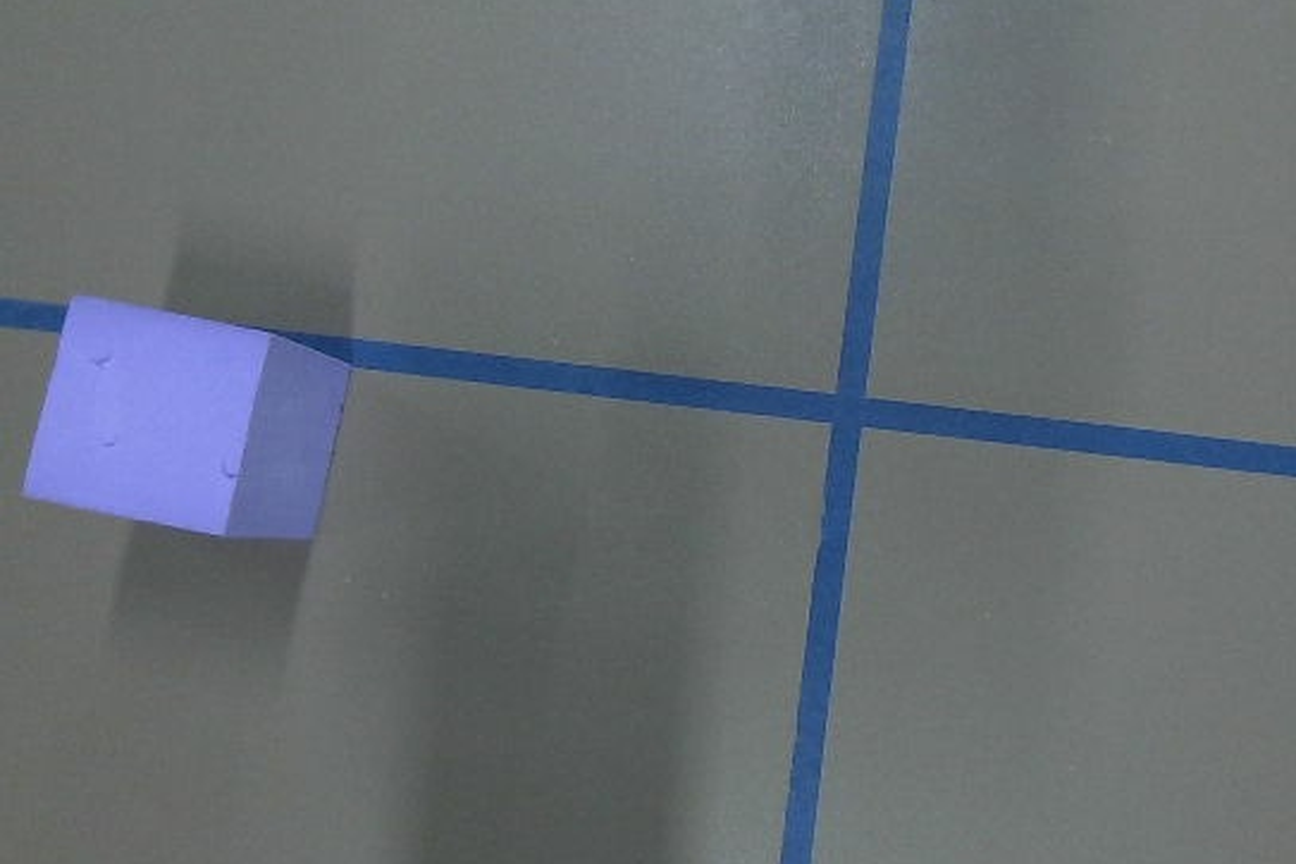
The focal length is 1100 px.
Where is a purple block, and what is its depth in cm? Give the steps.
Position in the image: (182, 423)
Opposite edges: (167, 523), (209, 320)
Apparent size = √((209 − 167)² + (523 − 320)²) = 207 px
True size ≈ 5.9 cm
Depth = focal length × true size / apparent size = 1100 × 5.9 / 207 = 31.4 cm
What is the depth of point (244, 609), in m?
0.370
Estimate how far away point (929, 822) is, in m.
0.360
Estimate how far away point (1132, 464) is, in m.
0.371
